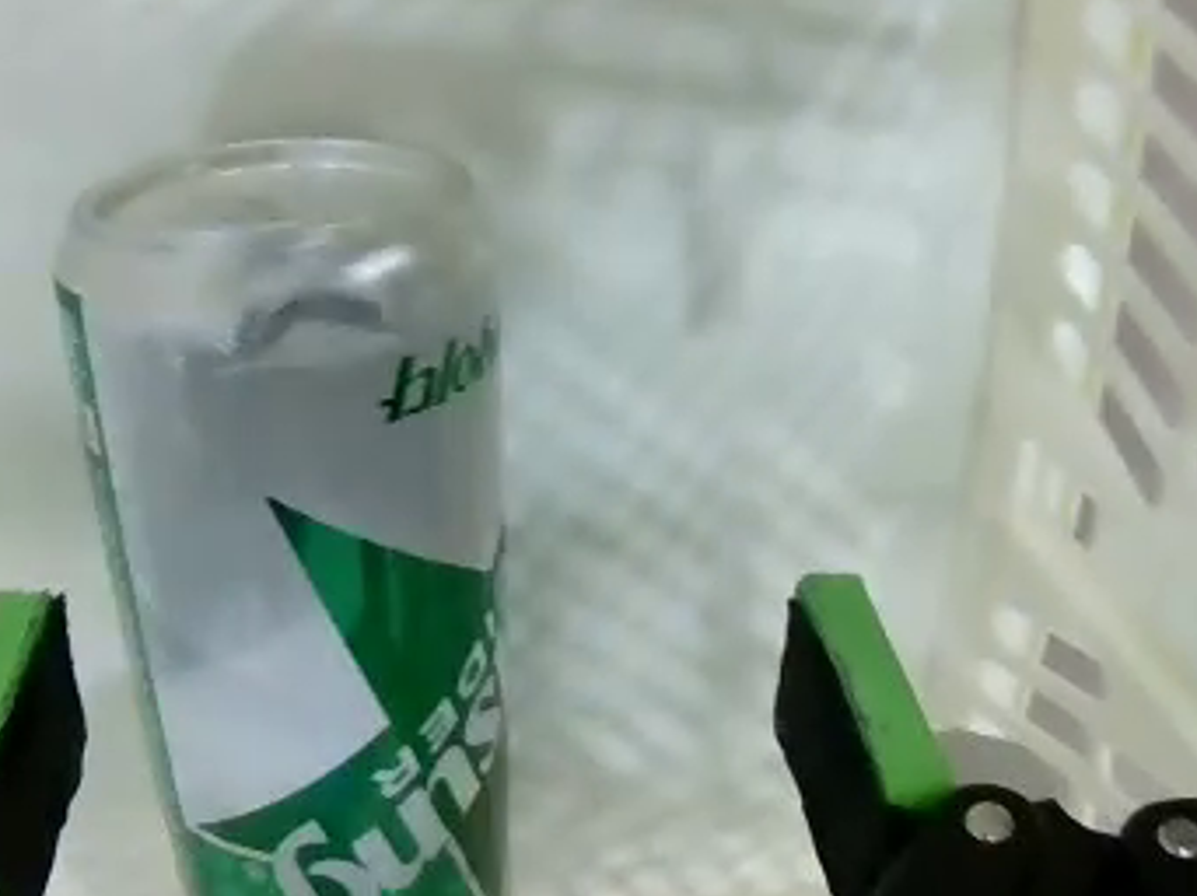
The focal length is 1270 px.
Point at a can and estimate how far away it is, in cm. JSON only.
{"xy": [278, 299], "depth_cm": 13.0}
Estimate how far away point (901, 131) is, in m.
0.176
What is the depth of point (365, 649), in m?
0.142
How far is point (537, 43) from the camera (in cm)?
16.9
